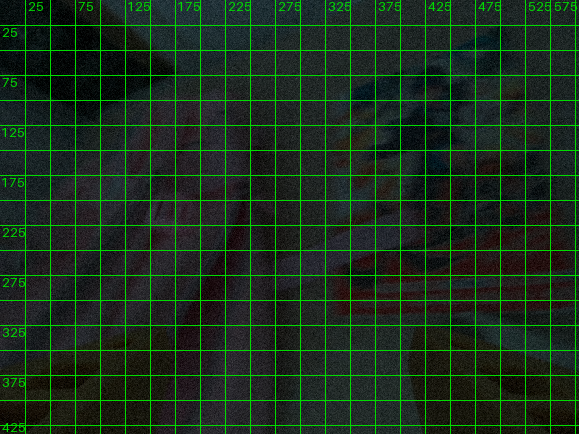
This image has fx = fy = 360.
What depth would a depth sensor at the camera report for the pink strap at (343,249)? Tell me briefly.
The depth of the pink strap at (343,249) is 27.7 centimetres.
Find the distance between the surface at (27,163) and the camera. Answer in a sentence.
From where the picture was taken, the surface at (27,163) is about 63.6 centimetres away.
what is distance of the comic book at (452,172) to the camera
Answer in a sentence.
The comic book at (452,172) has a depth from the camera of 24.8 centimetres.
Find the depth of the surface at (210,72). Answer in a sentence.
Seen from the camera, the surface at (210,72) lies at a depth of 51.1 centimetres.
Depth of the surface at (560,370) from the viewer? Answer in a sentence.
The range from the camera to the surface at (560,370) is 6.9 centimetres.
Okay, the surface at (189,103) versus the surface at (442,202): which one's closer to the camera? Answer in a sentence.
In the comparison between the surface at (189,103) and the surface at (442,202), the closer to the camera is the surface at (442,202).
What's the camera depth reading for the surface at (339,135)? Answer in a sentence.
The camera is separated from the surface at (339,135) by 31.9 centimetres.
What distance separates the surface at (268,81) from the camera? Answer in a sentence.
The camera sees the surface at (268,81) at a depth of 42.9 centimetres.
